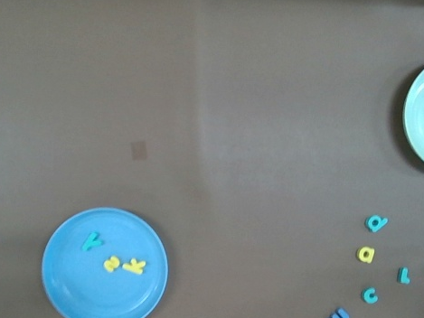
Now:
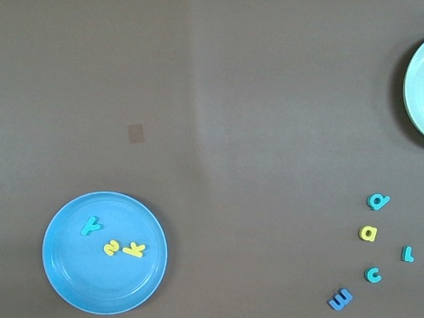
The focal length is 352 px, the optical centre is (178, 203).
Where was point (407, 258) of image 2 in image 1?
[403, 280]
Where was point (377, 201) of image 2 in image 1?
[375, 222]
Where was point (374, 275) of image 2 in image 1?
[371, 295]
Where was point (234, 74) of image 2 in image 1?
[238, 94]
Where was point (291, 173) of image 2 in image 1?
[292, 194]
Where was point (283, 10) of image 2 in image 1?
[288, 33]
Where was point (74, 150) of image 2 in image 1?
[77, 165]
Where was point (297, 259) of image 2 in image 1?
[296, 279]
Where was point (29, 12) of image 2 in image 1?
[35, 26]
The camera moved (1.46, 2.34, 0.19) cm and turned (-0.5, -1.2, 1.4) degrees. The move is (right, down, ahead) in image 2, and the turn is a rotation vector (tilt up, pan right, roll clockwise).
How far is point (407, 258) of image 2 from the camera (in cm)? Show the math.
Match in image 1: (403, 280)
Lens distortion: small
Corrected for the turn = (403, 280) rotated by (0.5, 1.2, -1.4) degrees = (415, 272)
Shift in y = 272 − 258 = 14 px
Pixels from centre = 272 − 203 = 69 px
Depth = (focal length × move down − pixels from centre × move ahead) ÷ shift = (352 × 2.34 − 69 × 0.19) ÷ 14 = (823.68 − 13.11) ÷ 14 = 810.57 ÷ 14 = 57.9 cm
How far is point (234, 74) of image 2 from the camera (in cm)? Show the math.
Match in image 1: (238, 94)
Lens distortion: small
Corrected for the turn = (238, 94) rotated by (0.5, 1.2, -1.4) degrees = (243, 89)
Shift in y = 89 − 74 = 15 px
Pixels from centre = 89 − 203 = -114 px
Depth = (focal length × move down − pixels from centre × move ahead) ÷ shift = (352 × 2.34 − (-114) × 0.19) ÷ 15 = (823.68 − (-21.66)) ÷ 15 = 845.34 ÷ 15 = 56.4 cm
